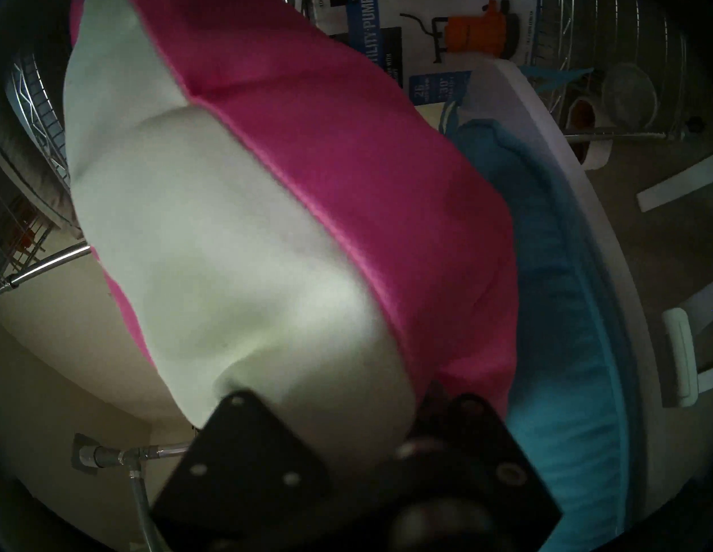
How far is point (575, 493) from me, looking through this camera?
(a) 0.076 m
(b) 0.198 m
(c) 0.123 m
(d) 0.047 m
Answer: c
For this image, is the camera closer to point (432, 23) or not, when compared with point (294, 336)?
(a) Yes
(b) No
Answer: b
Next, the distance between point (294, 336) and point (432, 23).
(a) 0.434 m
(b) 0.228 m
Answer: a
distance camera point (293, 232)
(a) 0.156 m
(b) 0.037 m
(c) 0.076 m
Answer: c
Please determine how far apart point (91, 263) and point (377, 317) are.
(a) 0.675 m
(b) 0.314 m
(c) 3.120 m
(d) 1.451 m
Answer: d
For the log: distance between point (191, 287) and point (575, 493)?
(a) 0.130 m
(b) 0.077 m
(c) 0.220 m
Answer: c
Of point (377, 317) and point (91, 263), which one is farther from the camera?
(a) point (377, 317)
(b) point (91, 263)
Answer: b
Depth estimate for point (191, 287), please.
(a) 0.025 m
(b) 0.080 m
(c) 0.037 m
(d) 0.054 m
Answer: b
